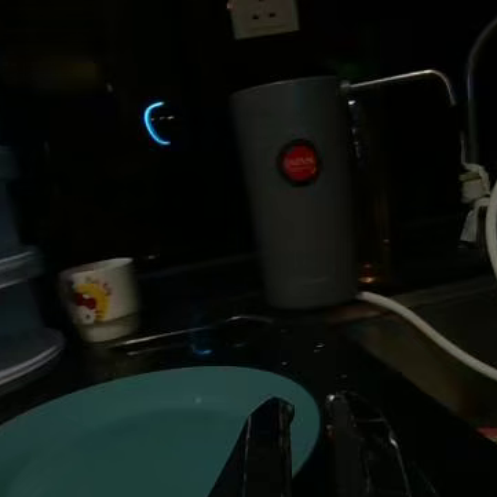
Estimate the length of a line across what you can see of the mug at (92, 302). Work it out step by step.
Actual size ≈ 7.7 cm
Opposite edges: (67, 308), (136, 294)
Size in the image = √((136 - 67)² + (308 - 294)²) = 70 px
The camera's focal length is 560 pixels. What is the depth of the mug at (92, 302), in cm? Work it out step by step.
Depth = focal length · actual size / size in the image = 560 · 7.7 / 70 = 61.6 cm
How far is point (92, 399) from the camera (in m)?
0.411
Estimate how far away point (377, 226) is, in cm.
66.8
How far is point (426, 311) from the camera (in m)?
0.650
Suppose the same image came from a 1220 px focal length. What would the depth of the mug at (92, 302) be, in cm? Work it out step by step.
Depth = focal length · actual size / size in the image = 1220 · 7.7 / 70 = 134.2 cm
